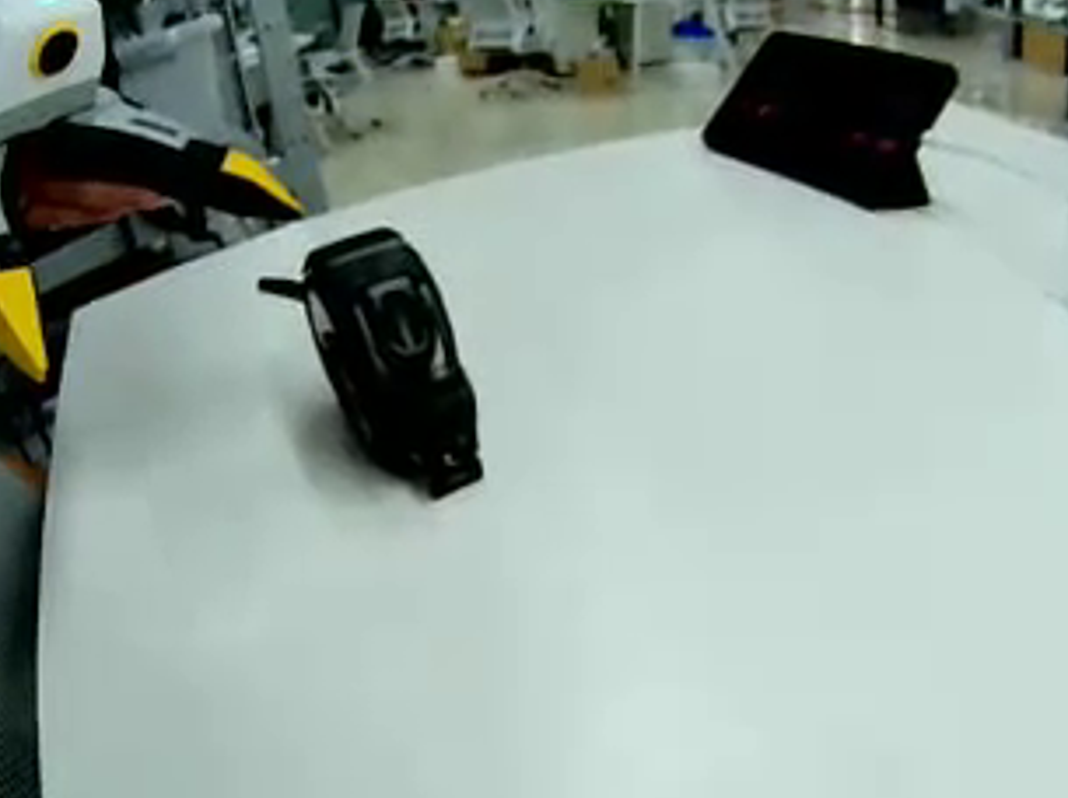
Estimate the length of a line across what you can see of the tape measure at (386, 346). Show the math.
Physical span ≈ 11.6 cm
Edges: (323, 245), (472, 482)
Span in the image = sqrt((472 - 323)^2 + (482 - 245)^2) = 280 px
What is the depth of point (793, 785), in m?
0.171
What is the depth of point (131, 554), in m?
0.288
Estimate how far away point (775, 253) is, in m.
0.420
